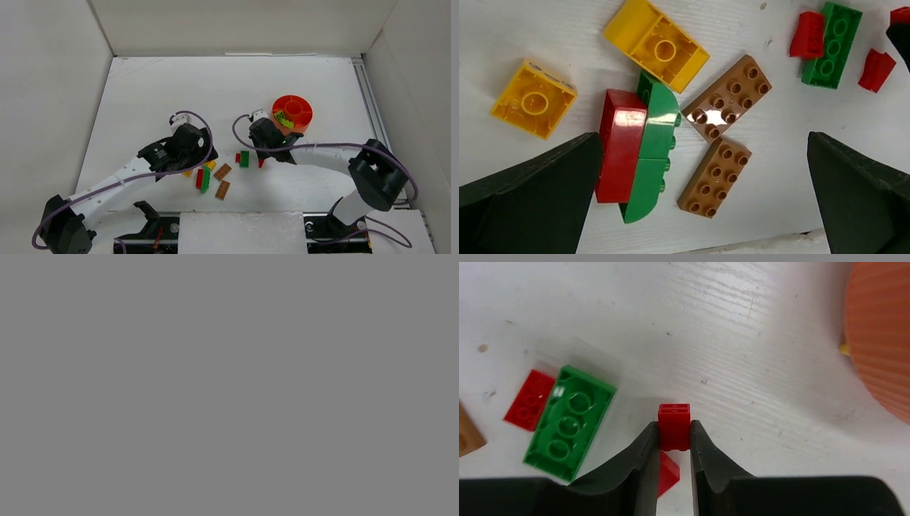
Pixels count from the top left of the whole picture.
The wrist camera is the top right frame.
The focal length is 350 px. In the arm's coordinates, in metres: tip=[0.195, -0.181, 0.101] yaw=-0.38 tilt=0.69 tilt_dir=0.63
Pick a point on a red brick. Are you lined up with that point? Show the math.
Red brick: pixel (620, 145)
Where the gripper would land if lowered vertically: (661, 98)
Error right in the picture ~ -0.027 m
Error up in the picture ~ -0.025 m
Picture right, in the arm's axes = (cos(yaw), sin(yaw)) = (cos(-0.38), sin(-0.38)) = (0.929, -0.371)
Picture up, in the arm's axes = (-sin(yaw), cos(yaw)) = (0.371, 0.929)
Move = error right * picture right + error up * picture up = -0.027 * (0.929, -0.371) + (-0.025) * (0.371, 0.929) = (-0.034, -0.013) m
New position = tip + move = (0.195, -0.181) + (-0.034, -0.013) = (0.161, -0.194) m
Length of the move = sqrt((-0.034)**2 + (-0.013)**2) = 0.036 m
Lined up (within 0.02 m)? 0.036 >= 0.02, so no
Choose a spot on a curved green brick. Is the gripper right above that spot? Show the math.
Curved green brick: pixel (658, 151)
Where the gripper would land if lowered vertically: (661, 98)
Error right in the picture ~ -0.005 m
Error up in the picture ~ -0.034 m
Picture right, in the arm's axes = (cos(yaw), sin(yaw)) = (cos(-0.38), sin(-0.38)) = (0.929, -0.371)
Picture up, in the arm's axes = (-sin(yaw), cos(yaw)) = (0.371, 0.929)
Move = error right * picture right + error up * picture up = -0.005 * (0.929, -0.371) + (-0.034) * (0.371, 0.929) = (-0.017, -0.030) m
New position = tip + move = (0.195, -0.181) + (-0.017, -0.030) = (0.178, -0.211) m
Length of the move = sqrt((-0.017)**2 + (-0.030)**2) = 0.034 m
Lined up (within 0.02 m)? 0.034 >= 0.02, so no
